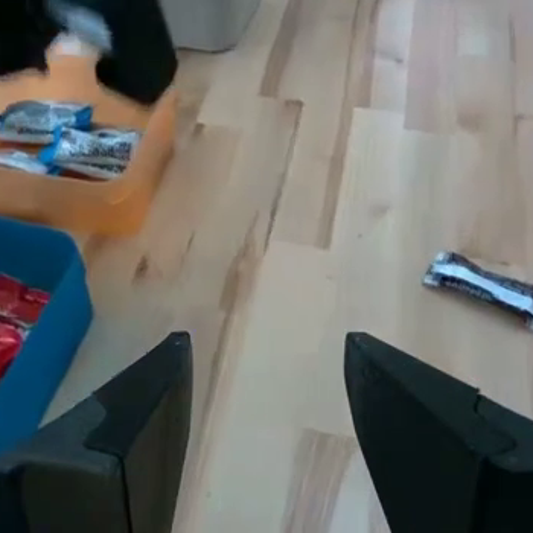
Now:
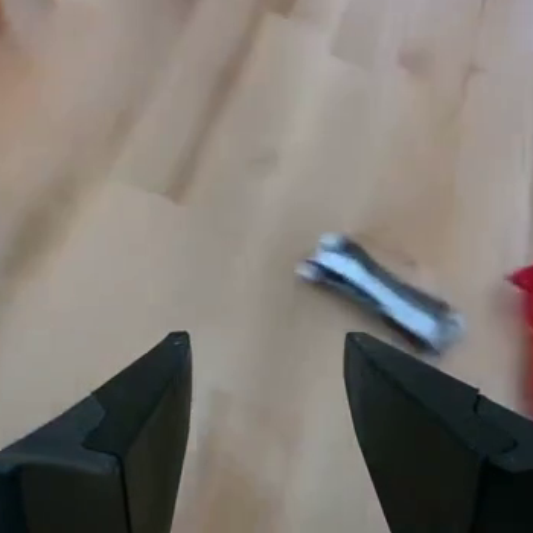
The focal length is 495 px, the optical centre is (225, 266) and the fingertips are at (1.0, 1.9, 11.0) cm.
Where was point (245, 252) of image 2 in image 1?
[382, 273]
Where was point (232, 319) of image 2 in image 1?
[383, 319]
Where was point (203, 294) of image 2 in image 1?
[359, 306]
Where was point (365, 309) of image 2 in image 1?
[480, 299]
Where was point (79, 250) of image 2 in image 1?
[267, 291]
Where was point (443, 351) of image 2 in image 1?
out of view
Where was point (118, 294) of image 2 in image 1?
[300, 316]
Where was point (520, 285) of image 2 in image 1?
out of view
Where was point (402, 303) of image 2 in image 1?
[506, 291]
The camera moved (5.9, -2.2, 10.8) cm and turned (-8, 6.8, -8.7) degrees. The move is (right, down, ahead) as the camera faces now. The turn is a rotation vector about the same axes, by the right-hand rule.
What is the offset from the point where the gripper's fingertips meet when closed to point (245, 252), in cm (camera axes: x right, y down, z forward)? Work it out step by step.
In image 1: (382, 273)
Lens distortion: small
With the camera's turn undone = (382, 273) rotated by (8, -6.8, 8.7) degrees = (323, 223)
Shift in x = 323 - 245 = 78 px
Pixels from centre = 323 - 225 = 98 px
Depth = (focal length * move right - pixels from centre * move ahead) / shift = (495 * 5.9 - 98 * 10.8) / 78 = (2920.5 - 1058.4) / 78 = 1862.1 / 78 = 23.9 cm
Right of the camera = (x - centre x) * depth / focal length = (245 - 225) * 23.9 / 495 = 1.0 cm
Down from the camera = (y - centre y) * depth / focal length = (252 - 266) * 23.9 / 495 = -0.7 cm
From the fingertips = (right, down, depth) - fingertips = (1.0, -0.7, 23.9) - (1.0, 1.9, 11.0) = (0.0, -2.6, 12.9) cm
Between the fingers? no
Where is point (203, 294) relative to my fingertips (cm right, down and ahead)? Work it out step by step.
In image 1: (359, 306)
Lens distortion: small
With the camera's turn undone = (359, 306) rotated by (8, -6.8, 8.7) degrees = (295, 252)
Shift in x = 295 - 203 = 92 px
Pixels from centre = 295 - 225 = 70 px
Depth = (focal length * move right - pixels from centre * move ahead) / shift = (495 * 5.9 - 70 * 10.8) / 92 = (2920.5 - 756) / 92 = 2164.5 / 92 = 23.5 cm
Right of the camera = (x - centre x) * depth / focal length = (203 - 225) * 23.5 / 495 = -1.0 cm
Down from the camera = (y - centre y) * depth / focal length = (294 - 266) * 23.5 / 495 = 1.3 cm
From the fingertips = (right, down, depth) - fingertips = (-1.0, 1.3, 23.5) - (1.0, 1.9, 11.0) = (-2.0, -0.6, 12.5) cm
Between the fingers? no
